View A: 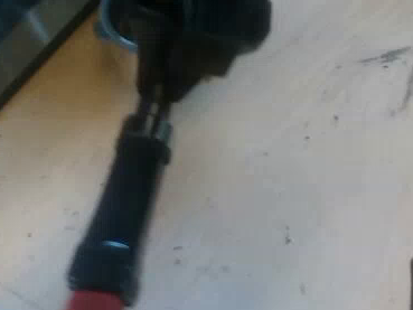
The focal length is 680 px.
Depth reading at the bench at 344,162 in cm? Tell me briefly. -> 37.4 cm or so.
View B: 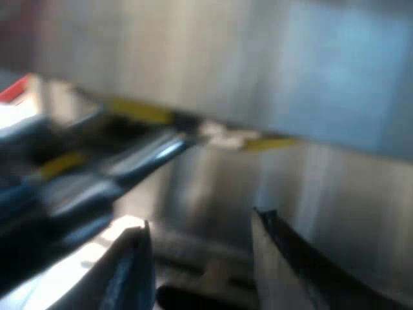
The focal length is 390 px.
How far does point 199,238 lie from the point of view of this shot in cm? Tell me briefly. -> Roughly 23.0 cm.
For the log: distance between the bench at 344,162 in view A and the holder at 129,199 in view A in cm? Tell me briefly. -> Estimated: 15.0 cm.
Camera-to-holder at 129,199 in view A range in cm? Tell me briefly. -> The depth is 26.9 cm.
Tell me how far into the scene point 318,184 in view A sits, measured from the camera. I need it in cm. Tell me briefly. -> It's 36.8 cm away.
